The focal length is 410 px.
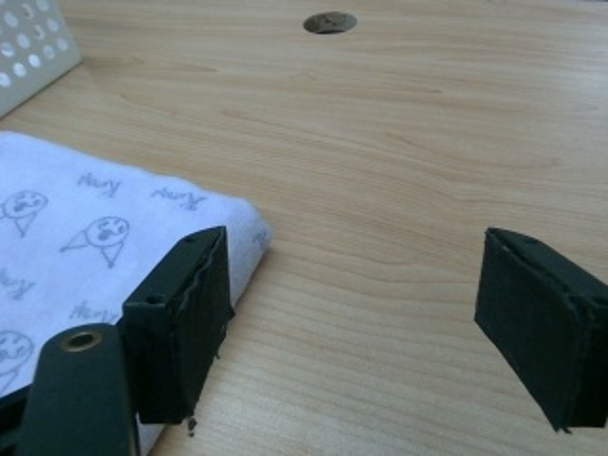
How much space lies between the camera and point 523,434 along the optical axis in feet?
0.450

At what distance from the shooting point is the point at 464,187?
0.715 feet

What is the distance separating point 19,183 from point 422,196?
0.675ft

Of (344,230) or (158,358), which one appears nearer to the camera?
(158,358)

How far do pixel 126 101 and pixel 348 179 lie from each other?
190 mm

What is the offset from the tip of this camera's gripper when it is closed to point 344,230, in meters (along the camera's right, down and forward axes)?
(0.008, -0.005, 0.094)

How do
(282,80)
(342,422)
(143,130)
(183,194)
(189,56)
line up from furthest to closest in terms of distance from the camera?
(189,56) → (282,80) → (143,130) → (183,194) → (342,422)

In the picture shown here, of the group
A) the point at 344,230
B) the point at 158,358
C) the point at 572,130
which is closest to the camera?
the point at 158,358

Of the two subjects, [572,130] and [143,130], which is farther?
[143,130]

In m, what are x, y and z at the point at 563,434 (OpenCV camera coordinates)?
(0.088, 0.070, 0.136)

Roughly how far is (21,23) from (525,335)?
1.239 ft

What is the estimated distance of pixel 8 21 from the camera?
0.297 m

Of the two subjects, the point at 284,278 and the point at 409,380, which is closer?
the point at 409,380

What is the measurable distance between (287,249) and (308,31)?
0.818ft

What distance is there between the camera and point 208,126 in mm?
281

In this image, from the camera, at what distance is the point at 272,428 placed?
14.8 centimetres

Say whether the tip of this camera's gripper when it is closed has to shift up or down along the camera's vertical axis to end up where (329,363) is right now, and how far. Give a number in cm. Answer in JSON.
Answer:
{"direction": "down", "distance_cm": 4.7}

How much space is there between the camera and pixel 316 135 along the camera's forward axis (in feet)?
0.858

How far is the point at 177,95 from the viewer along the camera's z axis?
1.022 feet

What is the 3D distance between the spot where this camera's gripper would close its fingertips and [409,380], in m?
0.071

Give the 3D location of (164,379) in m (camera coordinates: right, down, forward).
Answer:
(-0.023, 0.025, 0.069)

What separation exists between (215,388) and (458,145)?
0.186 meters

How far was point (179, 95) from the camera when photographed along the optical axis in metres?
0.311

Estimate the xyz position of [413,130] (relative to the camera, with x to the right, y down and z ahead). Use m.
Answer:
(0.068, -0.061, 0.256)

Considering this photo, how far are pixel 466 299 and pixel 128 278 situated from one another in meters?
0.139

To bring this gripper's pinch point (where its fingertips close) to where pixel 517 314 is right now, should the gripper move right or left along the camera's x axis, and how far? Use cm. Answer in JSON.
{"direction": "right", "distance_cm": 3.0}

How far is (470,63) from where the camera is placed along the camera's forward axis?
0.994 ft
